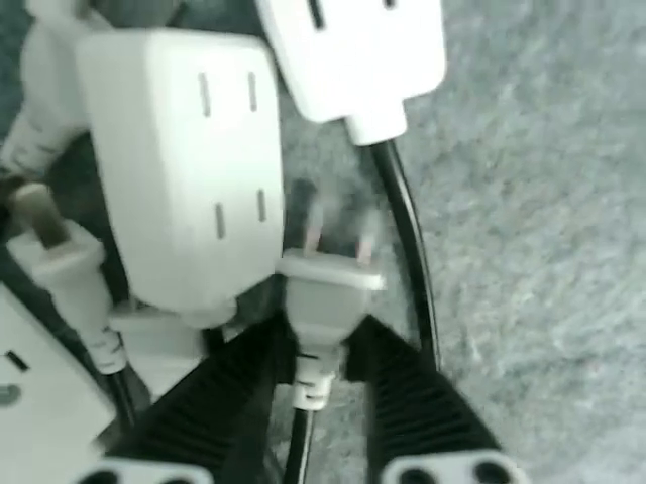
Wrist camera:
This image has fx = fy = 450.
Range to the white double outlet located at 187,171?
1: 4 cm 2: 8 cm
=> 2
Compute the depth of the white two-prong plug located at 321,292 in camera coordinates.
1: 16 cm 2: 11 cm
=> 2
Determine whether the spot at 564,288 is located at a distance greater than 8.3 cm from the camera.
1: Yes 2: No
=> 1
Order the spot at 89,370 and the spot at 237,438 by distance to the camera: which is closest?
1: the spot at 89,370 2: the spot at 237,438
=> 2
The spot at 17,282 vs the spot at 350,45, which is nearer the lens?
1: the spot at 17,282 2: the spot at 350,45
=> 2
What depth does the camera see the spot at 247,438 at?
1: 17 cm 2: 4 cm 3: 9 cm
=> 3
